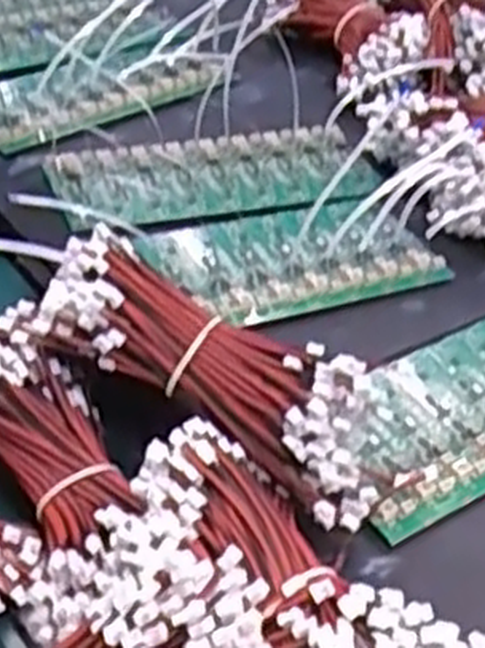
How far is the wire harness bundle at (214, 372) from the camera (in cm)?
43.1
